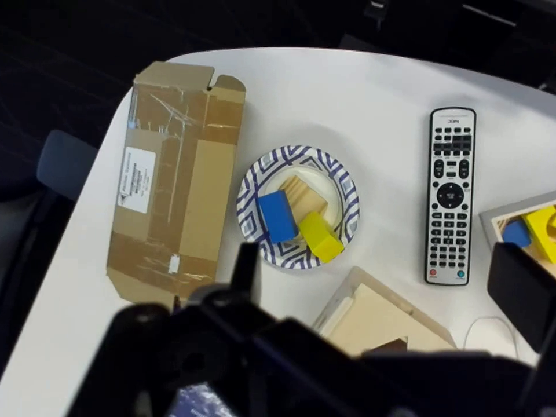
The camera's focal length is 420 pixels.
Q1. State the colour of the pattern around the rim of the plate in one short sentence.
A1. The pattern on the rim is blue.

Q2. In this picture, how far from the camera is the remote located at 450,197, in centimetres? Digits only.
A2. 48.3

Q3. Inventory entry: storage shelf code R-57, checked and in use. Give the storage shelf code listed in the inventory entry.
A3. R-57

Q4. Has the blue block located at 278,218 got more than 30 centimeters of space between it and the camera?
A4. yes

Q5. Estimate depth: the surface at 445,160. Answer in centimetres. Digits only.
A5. 48.3

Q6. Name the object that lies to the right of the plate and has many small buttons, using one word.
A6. Remote

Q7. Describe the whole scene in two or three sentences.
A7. A white table is seen from above, with a flattened cardboard box on the left, a patterned plate holding several blocks in the middle, and a black and white remote control on the right. More boxes sit near the lower middle and the right edge, one of them holding blue and yellow items. Dark gripper parts cover much of the bottom of the view.

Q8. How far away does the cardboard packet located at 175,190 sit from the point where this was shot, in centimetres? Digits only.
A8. 49.8

